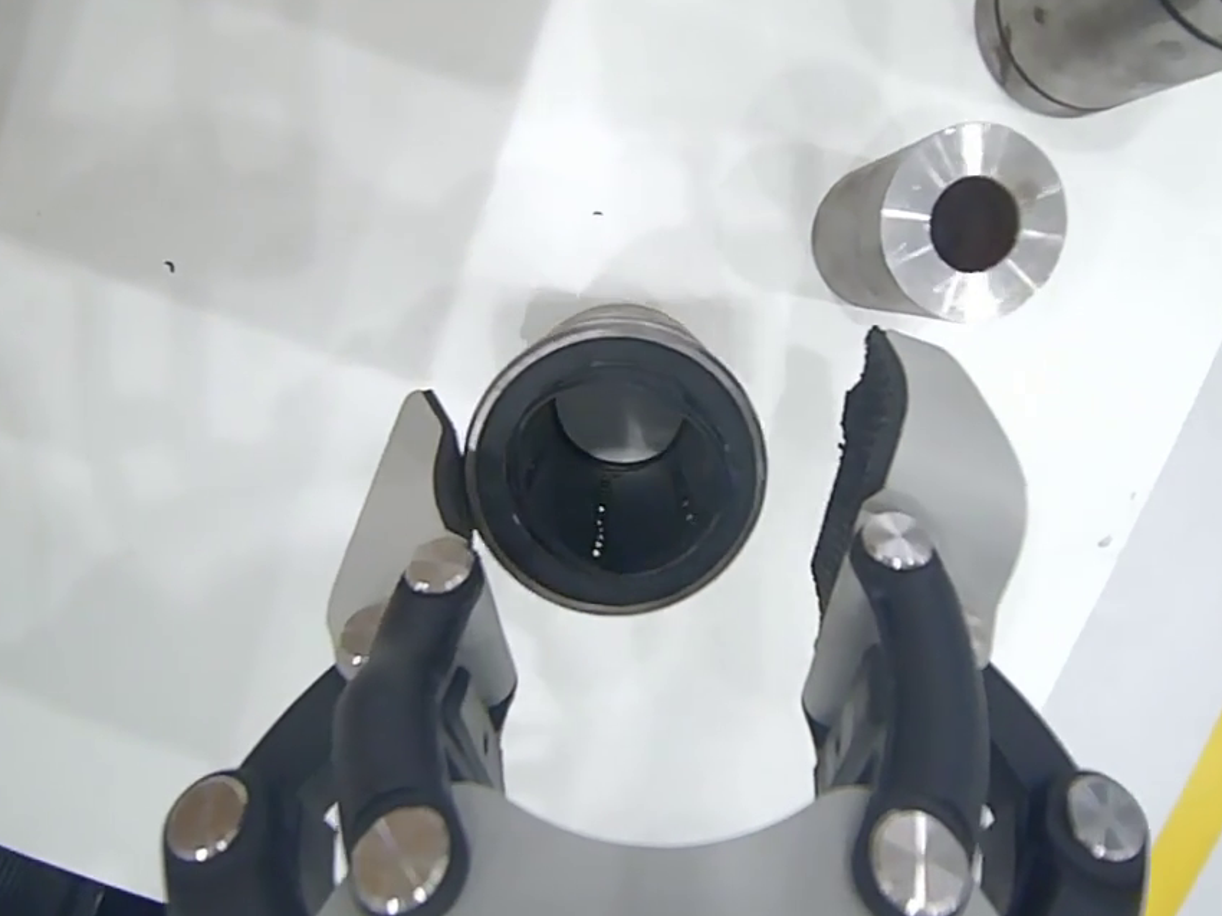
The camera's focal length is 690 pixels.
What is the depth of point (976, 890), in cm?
5.6
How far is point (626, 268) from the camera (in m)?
0.173
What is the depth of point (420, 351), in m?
0.174
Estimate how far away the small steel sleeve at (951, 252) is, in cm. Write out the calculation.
Real size ≈ 3.6 cm
Endpoints: (904, 145), (982, 321)
Size in the image = √((982 − 904)² + (321 − 145)²) = 193 px
Distance from the camera = focal length × real size ÷ size in the image = 690 × 3.6 ÷ 193 = 12.9 cm
